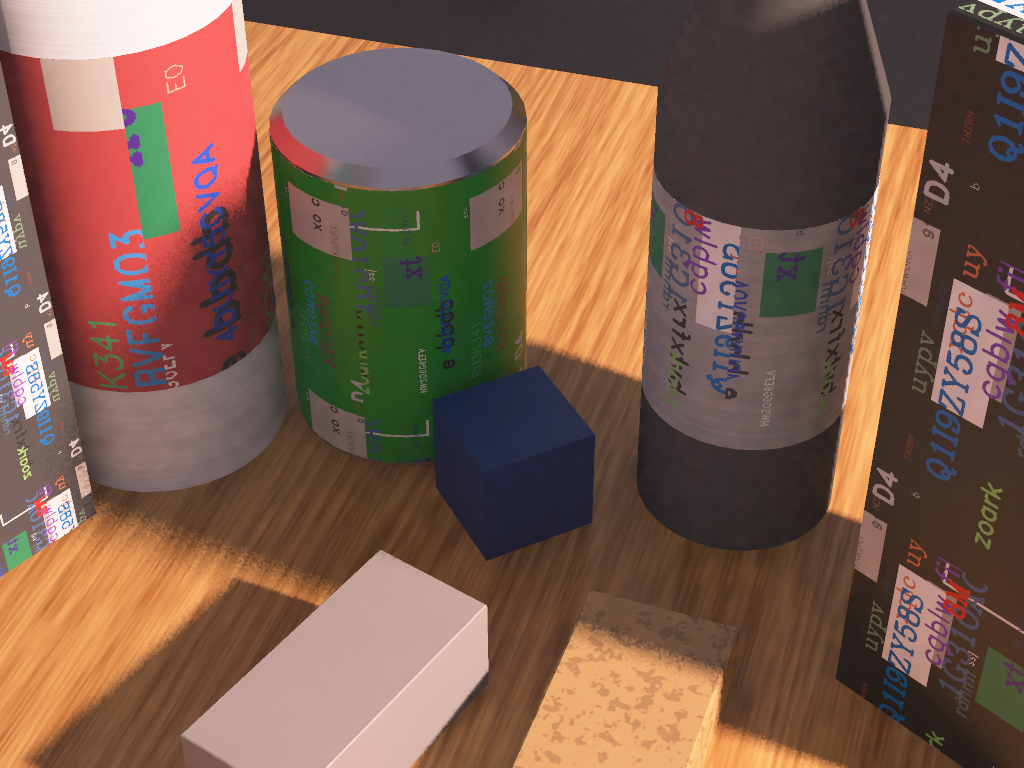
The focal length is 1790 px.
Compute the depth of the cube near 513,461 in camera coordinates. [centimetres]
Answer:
50.6 centimetres.
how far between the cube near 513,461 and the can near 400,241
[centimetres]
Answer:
7.0 centimetres.
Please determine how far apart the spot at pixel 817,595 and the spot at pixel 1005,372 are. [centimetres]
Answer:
13.9 centimetres.
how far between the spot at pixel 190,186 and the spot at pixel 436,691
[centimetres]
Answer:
15.2 centimetres.
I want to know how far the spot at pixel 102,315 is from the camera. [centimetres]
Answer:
50.5 centimetres.
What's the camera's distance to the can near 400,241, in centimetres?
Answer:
49.7 centimetres.
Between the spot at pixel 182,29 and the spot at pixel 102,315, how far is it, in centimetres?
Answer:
9.0 centimetres.
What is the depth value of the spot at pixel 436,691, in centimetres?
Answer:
46.3 centimetres.
